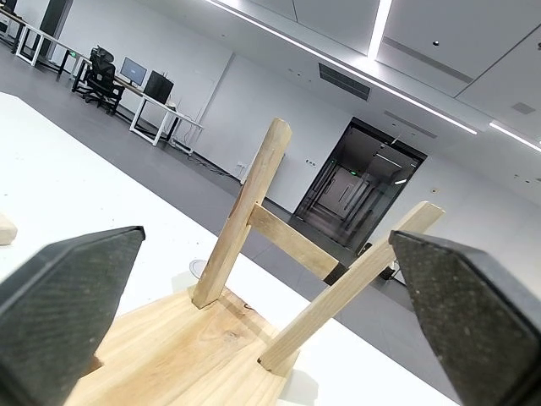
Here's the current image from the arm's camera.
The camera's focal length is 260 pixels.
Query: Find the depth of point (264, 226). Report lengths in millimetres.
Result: The depth is 267 millimetres.
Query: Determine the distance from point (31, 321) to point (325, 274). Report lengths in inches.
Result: roughly 8.8 inches
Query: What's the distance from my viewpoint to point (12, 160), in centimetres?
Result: It's 35.2 centimetres away.
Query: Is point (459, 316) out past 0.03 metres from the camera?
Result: yep
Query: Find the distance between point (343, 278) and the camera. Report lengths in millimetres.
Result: Close to 228 millimetres.
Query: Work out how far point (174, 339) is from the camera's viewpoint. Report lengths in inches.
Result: About 8.3 inches.
